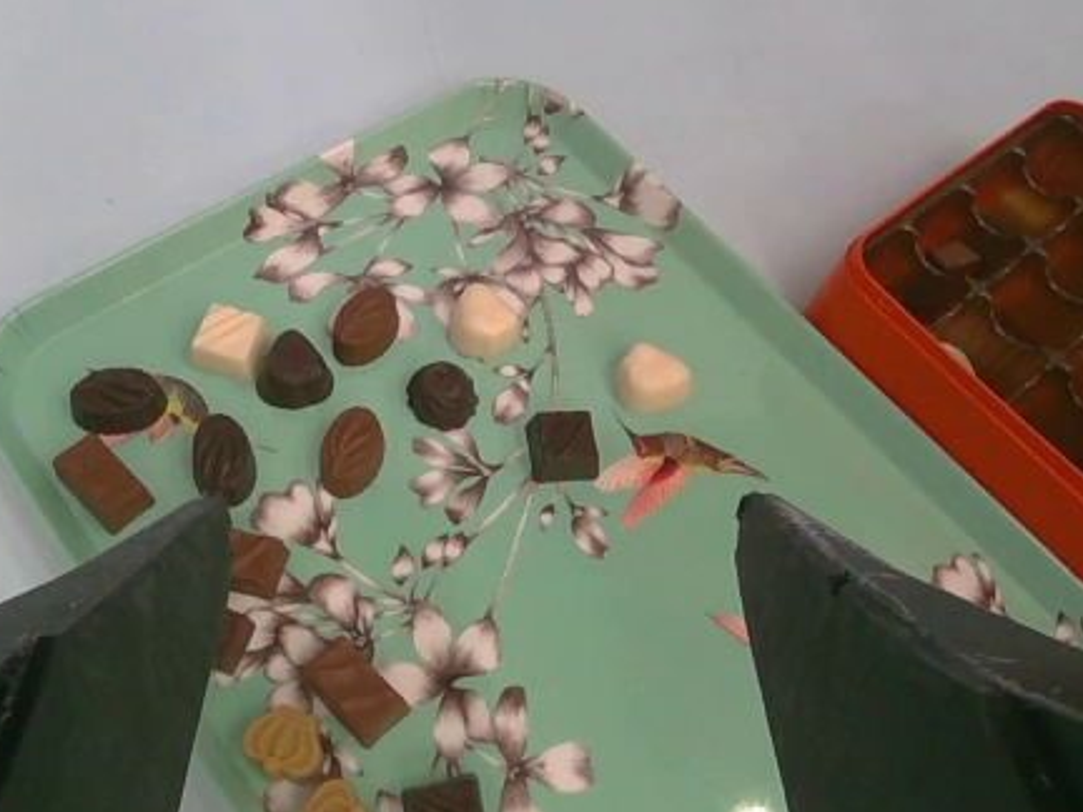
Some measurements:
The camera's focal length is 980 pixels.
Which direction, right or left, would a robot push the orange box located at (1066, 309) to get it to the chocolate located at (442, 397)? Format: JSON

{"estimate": "left"}

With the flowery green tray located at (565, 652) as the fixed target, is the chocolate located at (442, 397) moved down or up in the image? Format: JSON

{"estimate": "down"}

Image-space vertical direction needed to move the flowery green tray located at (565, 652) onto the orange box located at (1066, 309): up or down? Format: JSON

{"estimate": "up"}

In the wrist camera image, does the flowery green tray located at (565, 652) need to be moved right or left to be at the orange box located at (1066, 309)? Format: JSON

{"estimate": "right"}

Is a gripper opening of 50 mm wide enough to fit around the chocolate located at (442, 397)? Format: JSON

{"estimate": true}

